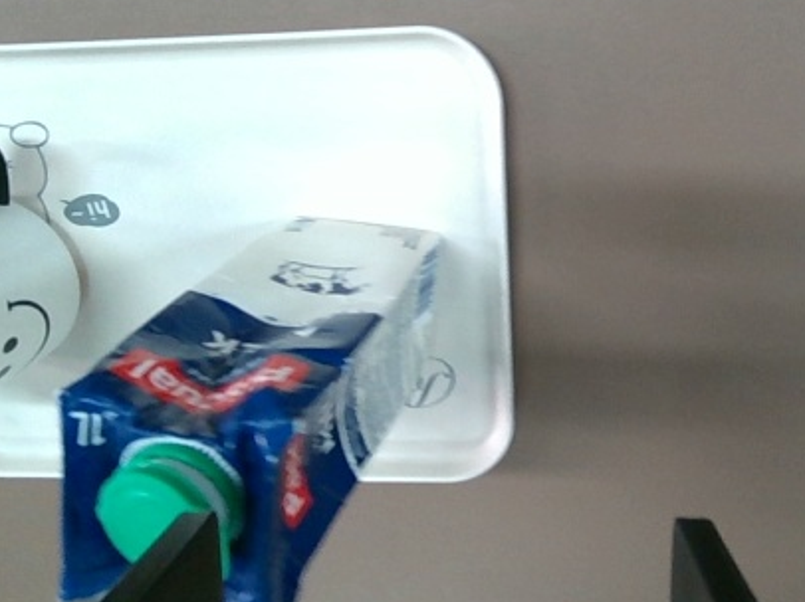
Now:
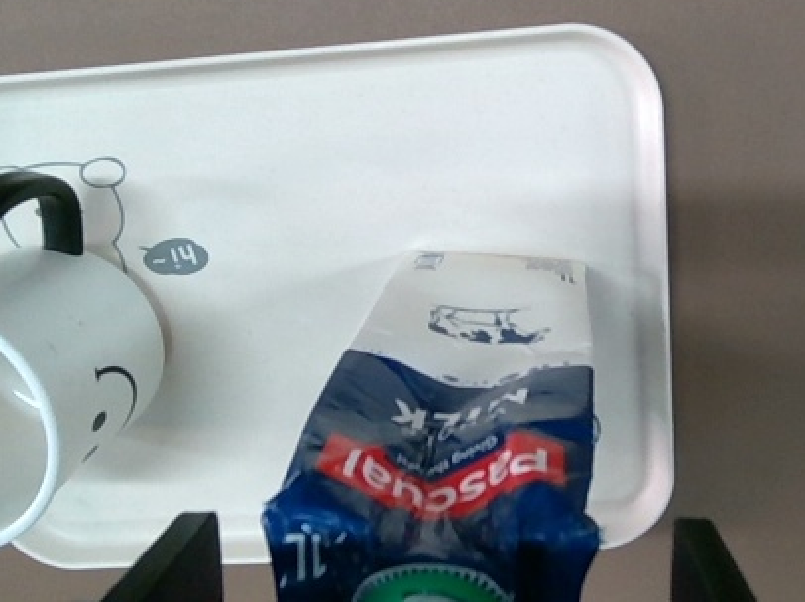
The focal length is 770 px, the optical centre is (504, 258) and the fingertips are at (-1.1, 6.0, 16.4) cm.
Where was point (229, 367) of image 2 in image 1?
[135, 308]
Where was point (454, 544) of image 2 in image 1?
[201, 427]
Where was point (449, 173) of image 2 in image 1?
[324, 149]
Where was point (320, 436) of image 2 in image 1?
[125, 349]
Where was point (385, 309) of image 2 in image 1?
[238, 261]
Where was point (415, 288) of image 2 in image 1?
[275, 246]
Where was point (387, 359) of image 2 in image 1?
[219, 300]
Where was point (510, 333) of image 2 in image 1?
[339, 286]
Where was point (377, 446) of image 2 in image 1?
[174, 360]
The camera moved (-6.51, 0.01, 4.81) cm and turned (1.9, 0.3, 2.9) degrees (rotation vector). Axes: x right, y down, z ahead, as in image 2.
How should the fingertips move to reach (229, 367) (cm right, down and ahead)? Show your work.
In image 1: (135, 308)
Lens distortion: small
With the camera's turn undone = (135, 308) rotated by (-1.9, -0.3, -2.9) degrees = (133, 353)
Disparity in x = 133 - 229 = -96 px
Pixels from centre = 133 - 504 = -371 px
Depth = (focal length * move right - pixels from centre * move ahead) / disparity = (770 * (-6.51) - (-371) * 4.81) / (-96) = (-5012.7 - (-1784.51)) / (-96) = -3228.19 / (-96) = 33.6 cm
Right of the camera = (x - centre x) * depth / focal length = (229 - 504) * 33.6 / 770 = -12.0 cm
Down from the camera = (y - centre y) * depth / focal length = (367 - 258) * 33.6 / 770 = 4.8 cm
From the fingertips = (right, down, depth) - fingertips = (-12.0, 4.8, 33.6) - (-1.1, 6.0, 16.4) = (-10.9, -1.2, 17.2) cm
Would closing now pinch that exact spot? no
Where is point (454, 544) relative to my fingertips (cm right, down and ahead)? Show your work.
In image 1: (201, 427)
Lens distortion: small
With the camera's turn undone = (201, 427) rotated by (-1.9, -0.3, -2.9) degrees = (204, 470)
Disparity in x = 204 - 454 = -250 px
Pixels from centre = 204 - 504 = -300 px
Depth = (focal length * move right - pixels from centre * move ahead) / disparity = (770 * (-6.51) - (-300) * 4.81) / (-250) = (-5012.7 - (-1443)) / (-250) = -3569.7 / (-250) = 14.3 cm
Right of the camera = (x - centre x) * depth / focal length = (454 - 504) * 14.3 / 770 = -0.9 cm
Down from the camera = (y - centre y) * depth / focal length = (544 - 258) * 14.3 / 770 = 5.3 cm
From the fingertips = (right, down, depth) - fingertips = (-0.9, 5.3, 14.3) - (-1.1, 6.0, 16.4) = (0.2, -0.7, -2.1) cm
Would closing now pinch that exact spot? yes
